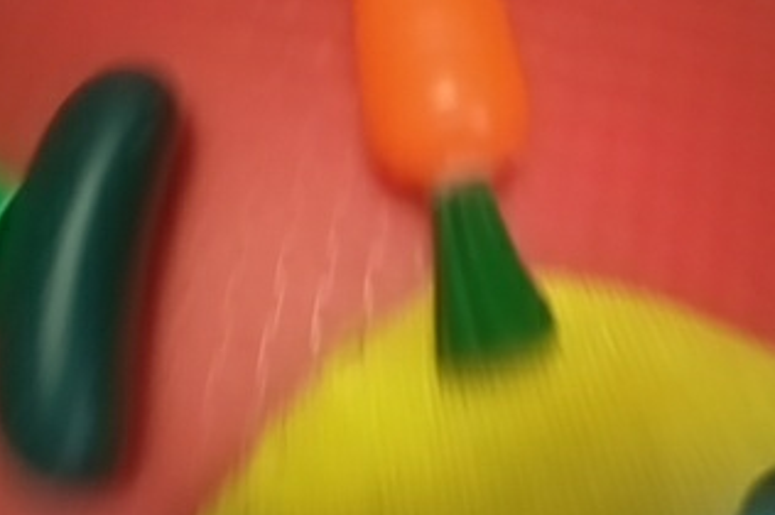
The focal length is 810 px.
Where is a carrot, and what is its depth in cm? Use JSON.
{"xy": [445, 99], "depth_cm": 13.1}
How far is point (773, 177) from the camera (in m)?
0.162
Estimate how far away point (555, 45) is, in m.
0.162
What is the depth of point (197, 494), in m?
0.144
